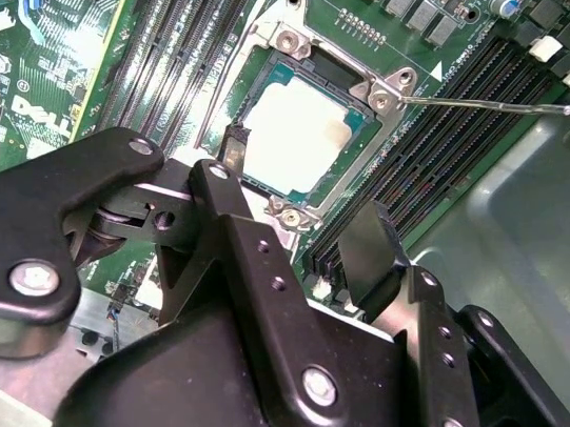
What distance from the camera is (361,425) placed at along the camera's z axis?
0.228 feet

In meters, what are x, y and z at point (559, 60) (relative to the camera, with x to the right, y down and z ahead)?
(0.101, -0.056, 0.156)

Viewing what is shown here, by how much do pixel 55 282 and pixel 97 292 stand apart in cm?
20.3

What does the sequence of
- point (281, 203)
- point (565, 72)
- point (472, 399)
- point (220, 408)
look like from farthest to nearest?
point (281, 203) → point (565, 72) → point (472, 399) → point (220, 408)

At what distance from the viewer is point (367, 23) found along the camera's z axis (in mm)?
165

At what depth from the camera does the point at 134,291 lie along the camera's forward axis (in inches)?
9.55

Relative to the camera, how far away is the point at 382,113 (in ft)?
0.590

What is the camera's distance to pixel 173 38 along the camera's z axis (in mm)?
163

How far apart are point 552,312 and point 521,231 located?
0.040 metres

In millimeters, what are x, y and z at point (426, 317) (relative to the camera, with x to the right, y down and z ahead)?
(33, 25, 100)

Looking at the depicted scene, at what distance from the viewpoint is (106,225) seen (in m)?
0.102

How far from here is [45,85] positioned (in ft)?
0.572

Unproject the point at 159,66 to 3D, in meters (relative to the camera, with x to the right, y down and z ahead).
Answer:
(-0.051, -0.060, 0.169)

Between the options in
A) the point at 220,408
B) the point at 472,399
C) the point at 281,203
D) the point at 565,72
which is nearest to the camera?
the point at 220,408

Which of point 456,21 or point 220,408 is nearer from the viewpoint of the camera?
point 220,408

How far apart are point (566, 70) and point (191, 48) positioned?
144mm

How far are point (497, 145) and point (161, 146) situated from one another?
0.505ft

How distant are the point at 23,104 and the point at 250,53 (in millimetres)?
103

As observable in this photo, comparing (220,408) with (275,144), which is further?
(275,144)

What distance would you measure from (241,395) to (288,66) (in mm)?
137

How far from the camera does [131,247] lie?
22.4cm

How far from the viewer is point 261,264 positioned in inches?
3.27

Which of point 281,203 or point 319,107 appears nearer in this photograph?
point 319,107
